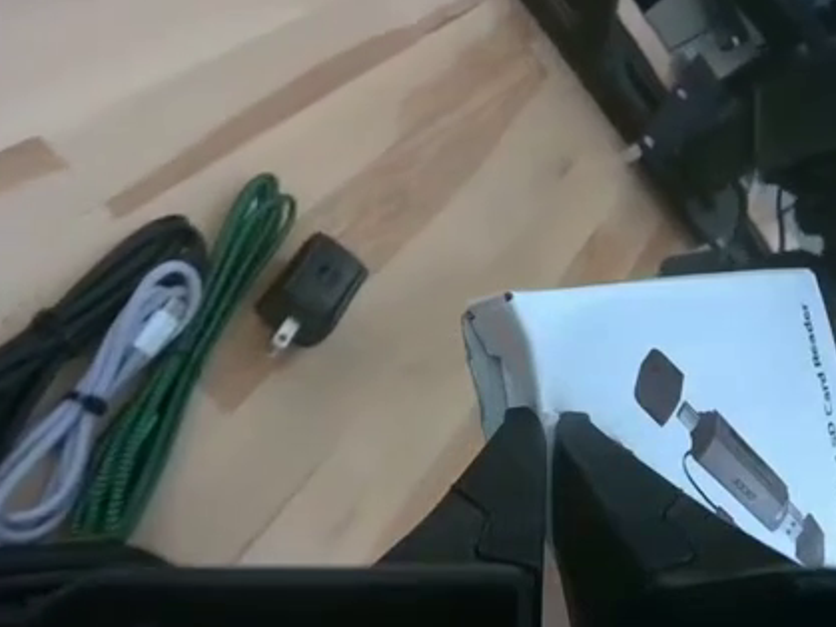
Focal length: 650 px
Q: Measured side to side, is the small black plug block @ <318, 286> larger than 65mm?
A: No.
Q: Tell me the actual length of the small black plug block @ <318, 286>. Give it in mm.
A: Approximately 54mm.
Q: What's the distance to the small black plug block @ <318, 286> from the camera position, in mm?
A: Approximately 283mm.
